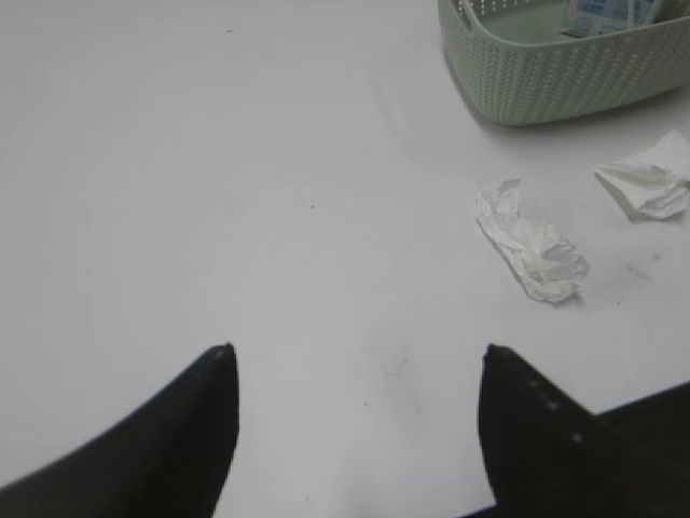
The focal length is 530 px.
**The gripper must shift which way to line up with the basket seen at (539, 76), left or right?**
Right, that's it.

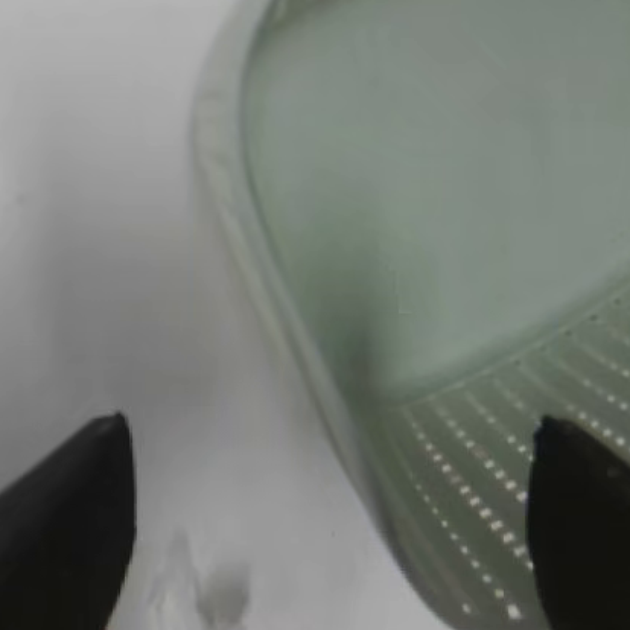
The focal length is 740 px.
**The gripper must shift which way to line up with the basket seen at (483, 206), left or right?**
Right, that's it.

